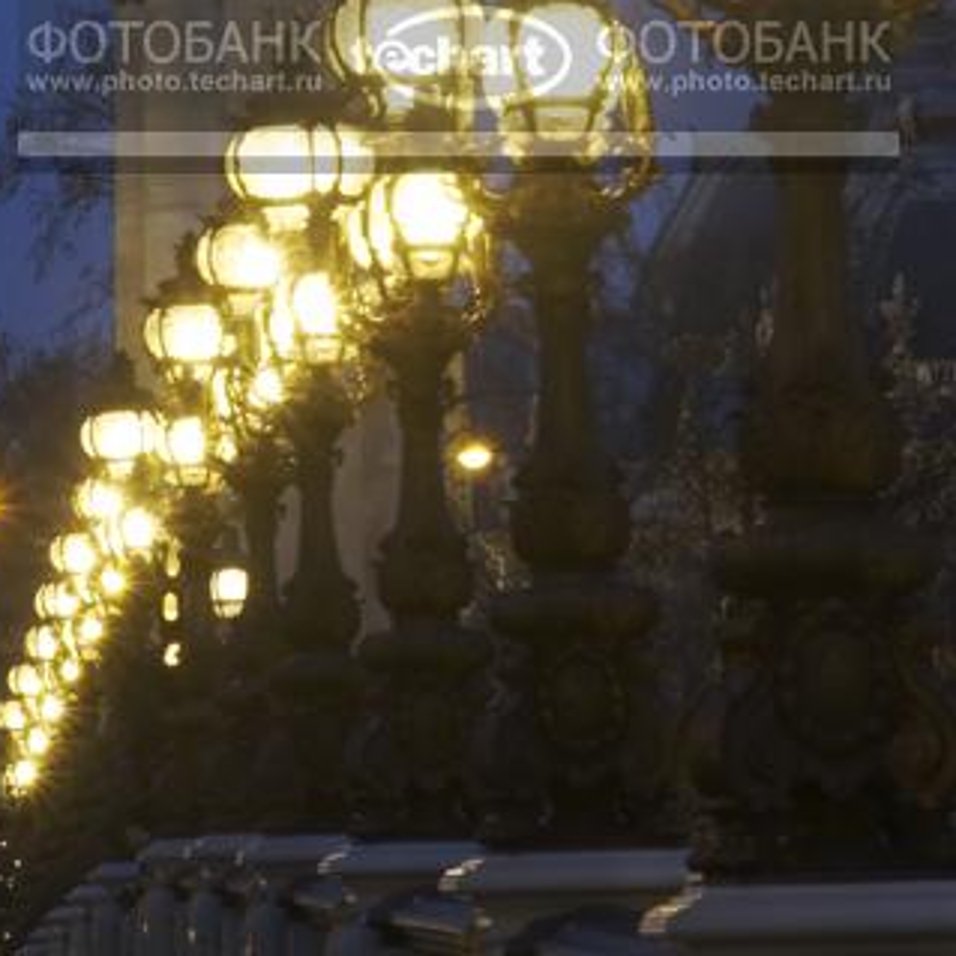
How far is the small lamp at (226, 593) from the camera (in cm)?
4010.9
